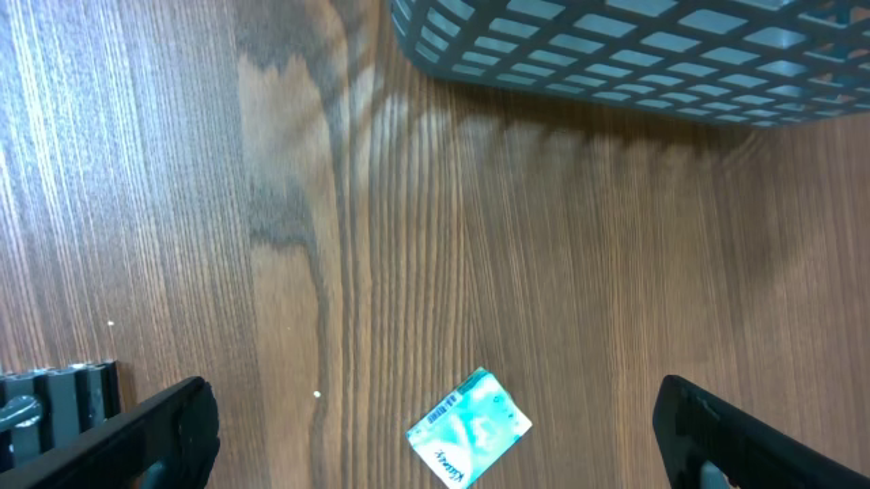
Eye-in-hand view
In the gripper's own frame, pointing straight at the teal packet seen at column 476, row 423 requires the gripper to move down.
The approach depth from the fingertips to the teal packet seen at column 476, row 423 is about 15.1 cm.
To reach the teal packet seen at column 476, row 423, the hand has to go right.
